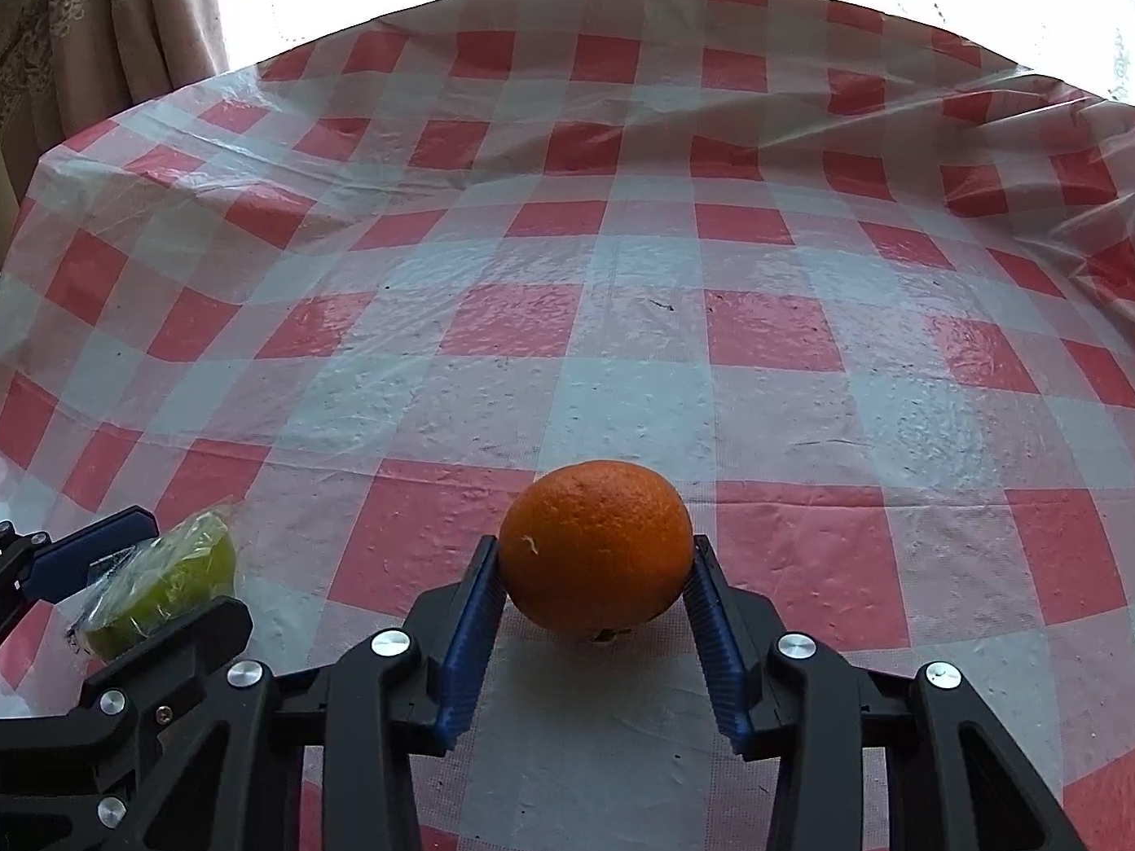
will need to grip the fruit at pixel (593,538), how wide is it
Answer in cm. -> 4.1 centimeters or so.
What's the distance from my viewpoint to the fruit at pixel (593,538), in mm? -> Estimated at 96 millimeters.
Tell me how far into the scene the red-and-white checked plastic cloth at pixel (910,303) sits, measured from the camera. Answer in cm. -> Roughly 21.8 centimeters from the viewpoint.
